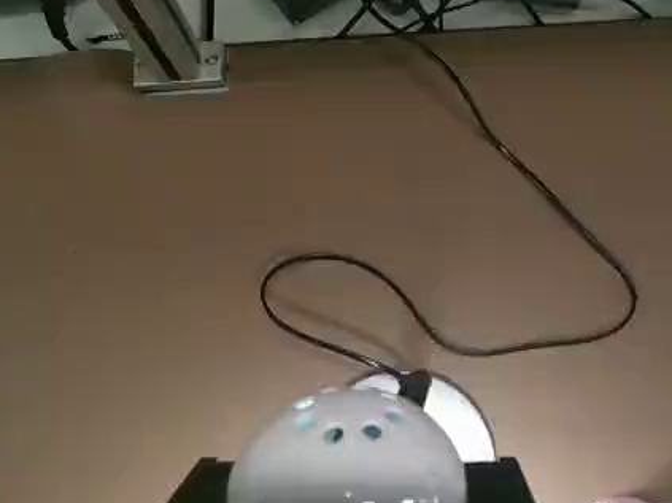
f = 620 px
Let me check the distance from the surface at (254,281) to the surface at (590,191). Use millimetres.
about 287 millimeters
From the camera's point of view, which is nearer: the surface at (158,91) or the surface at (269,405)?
the surface at (269,405)
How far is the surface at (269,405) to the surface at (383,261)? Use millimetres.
about 145 millimeters
